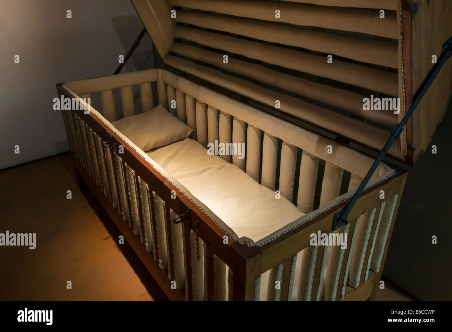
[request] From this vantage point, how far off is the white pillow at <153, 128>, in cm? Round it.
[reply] 364cm or so.
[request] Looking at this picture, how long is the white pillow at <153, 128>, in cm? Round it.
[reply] Approximately 61cm.
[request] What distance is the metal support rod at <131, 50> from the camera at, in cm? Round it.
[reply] Roughly 380cm from the viewpoint.
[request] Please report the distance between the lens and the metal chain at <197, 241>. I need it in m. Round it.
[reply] 2.17m.
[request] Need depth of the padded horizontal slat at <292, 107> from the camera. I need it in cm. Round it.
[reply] Its depth is about 278cm.
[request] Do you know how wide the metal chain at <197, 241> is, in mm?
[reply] Approximately 12mm.
